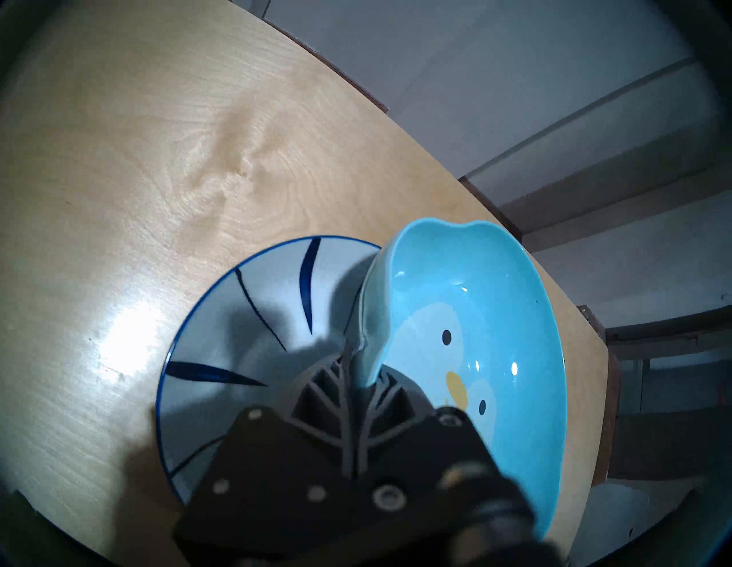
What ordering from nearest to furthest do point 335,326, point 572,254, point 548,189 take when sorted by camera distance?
point 335,326 < point 548,189 < point 572,254

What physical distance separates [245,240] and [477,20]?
1.395m

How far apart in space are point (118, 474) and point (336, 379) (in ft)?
0.480

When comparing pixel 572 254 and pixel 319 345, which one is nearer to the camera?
pixel 319 345

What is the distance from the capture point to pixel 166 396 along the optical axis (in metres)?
0.117

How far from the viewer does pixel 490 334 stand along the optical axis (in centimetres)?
21.8

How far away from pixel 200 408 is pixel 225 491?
9.8cm

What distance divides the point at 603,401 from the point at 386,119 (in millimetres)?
653

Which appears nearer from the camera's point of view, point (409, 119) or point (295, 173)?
point (295, 173)

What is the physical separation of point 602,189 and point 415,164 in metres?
1.796

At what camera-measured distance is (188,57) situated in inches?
7.13

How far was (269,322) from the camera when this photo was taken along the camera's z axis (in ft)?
0.557

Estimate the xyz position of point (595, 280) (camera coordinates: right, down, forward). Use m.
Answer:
(1.737, -0.005, 1.823)

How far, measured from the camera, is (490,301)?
8.49 inches

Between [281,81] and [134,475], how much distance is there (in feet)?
0.996

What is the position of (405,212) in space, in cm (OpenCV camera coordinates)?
(4.4, -6.7, 26.5)

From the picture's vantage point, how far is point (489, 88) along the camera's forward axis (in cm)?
101.4

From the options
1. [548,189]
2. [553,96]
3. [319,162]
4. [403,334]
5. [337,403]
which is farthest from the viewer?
[548,189]

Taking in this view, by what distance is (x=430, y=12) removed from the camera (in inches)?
38.09

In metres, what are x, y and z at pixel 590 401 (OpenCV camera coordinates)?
(0.417, 0.216, 0.430)

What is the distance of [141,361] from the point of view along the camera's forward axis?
140 mm

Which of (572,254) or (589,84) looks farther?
(572,254)

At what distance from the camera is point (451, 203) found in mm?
306
